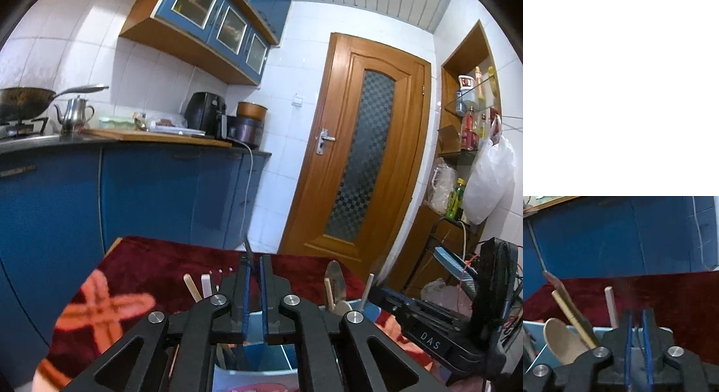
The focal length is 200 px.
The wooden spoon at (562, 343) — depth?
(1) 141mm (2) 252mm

(1) 141mm

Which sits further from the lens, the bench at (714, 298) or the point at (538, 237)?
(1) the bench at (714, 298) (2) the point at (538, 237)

(2) the point at (538, 237)

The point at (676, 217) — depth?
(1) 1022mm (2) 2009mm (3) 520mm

(1) 1022mm

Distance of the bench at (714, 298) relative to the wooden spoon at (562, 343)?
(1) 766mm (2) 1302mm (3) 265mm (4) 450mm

(3) 265mm

